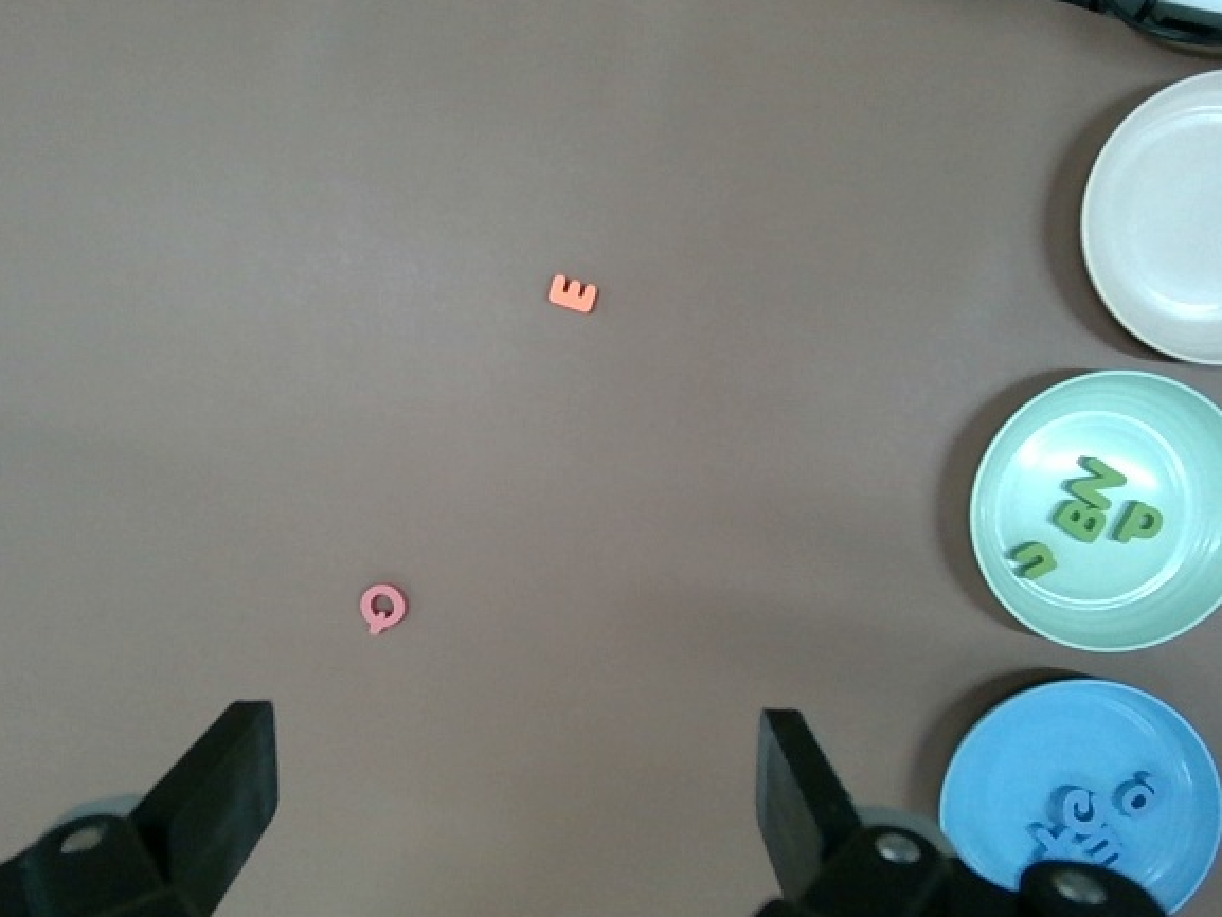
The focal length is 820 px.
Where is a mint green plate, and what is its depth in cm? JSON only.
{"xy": [1125, 574], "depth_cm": 58.6}
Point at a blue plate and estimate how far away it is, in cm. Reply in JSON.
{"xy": [1083, 771], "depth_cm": 59.6}
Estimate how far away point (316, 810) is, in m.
0.628
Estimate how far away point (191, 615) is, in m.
0.622
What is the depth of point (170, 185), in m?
0.602
